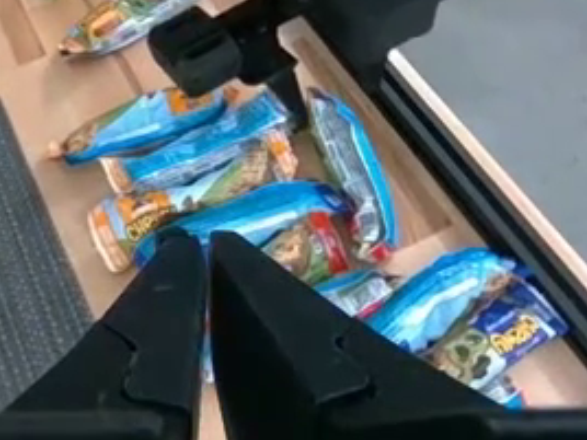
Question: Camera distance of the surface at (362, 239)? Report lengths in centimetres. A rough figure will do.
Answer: 42 centimetres.

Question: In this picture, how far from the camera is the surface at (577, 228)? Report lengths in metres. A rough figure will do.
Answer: 1.44 metres.

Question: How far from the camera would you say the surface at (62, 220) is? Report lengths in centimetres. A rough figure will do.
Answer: 44 centimetres.

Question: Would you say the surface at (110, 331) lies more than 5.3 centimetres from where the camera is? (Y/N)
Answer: Y.

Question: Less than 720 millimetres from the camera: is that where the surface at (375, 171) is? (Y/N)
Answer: Y.

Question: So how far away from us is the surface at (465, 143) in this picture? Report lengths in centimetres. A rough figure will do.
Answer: 48 centimetres.

